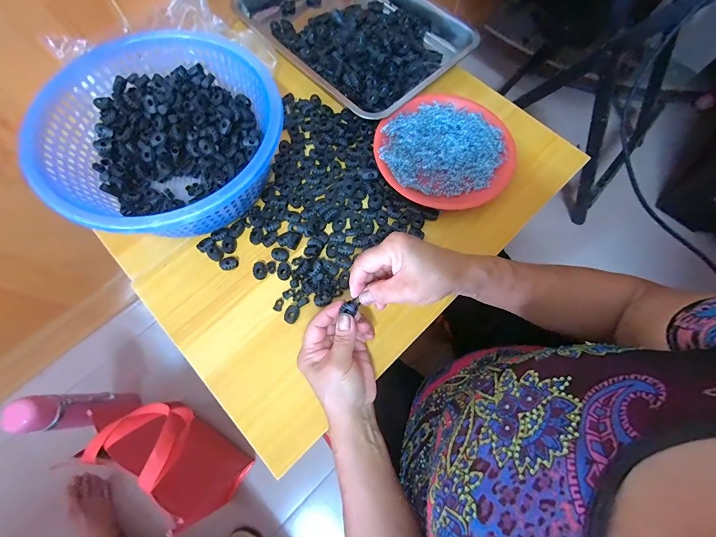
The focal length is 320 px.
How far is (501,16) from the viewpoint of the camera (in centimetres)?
119.2

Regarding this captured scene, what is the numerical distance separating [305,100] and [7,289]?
669 mm

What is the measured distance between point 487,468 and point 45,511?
50.75 inches

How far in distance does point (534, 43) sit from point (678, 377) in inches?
56.48

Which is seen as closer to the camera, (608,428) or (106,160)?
(608,428)

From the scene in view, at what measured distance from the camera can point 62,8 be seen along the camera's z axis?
0.412 metres

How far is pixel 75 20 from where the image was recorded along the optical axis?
0.426 metres

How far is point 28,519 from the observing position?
862 mm

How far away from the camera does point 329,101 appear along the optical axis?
502mm

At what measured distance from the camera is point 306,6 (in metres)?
0.597

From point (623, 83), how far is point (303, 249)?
141.3 cm

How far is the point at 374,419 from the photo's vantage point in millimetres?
337

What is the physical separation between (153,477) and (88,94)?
21.56 inches

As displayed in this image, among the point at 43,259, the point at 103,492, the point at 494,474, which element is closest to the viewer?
the point at 494,474

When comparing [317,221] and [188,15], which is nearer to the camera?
[317,221]

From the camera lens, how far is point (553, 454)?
0.200 metres

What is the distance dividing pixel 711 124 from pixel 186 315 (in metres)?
1.407

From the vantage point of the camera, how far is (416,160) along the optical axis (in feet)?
1.505

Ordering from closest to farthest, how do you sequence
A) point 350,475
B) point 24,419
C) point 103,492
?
1. point 350,475
2. point 24,419
3. point 103,492

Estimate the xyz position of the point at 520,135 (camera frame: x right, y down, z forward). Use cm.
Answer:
(24.2, -19.8, 48.0)

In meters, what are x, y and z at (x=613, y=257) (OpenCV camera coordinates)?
(0.781, -0.034, 0.988)

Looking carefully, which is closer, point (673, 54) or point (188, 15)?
point (188, 15)

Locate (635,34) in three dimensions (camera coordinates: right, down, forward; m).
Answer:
(0.841, -0.709, 0.977)
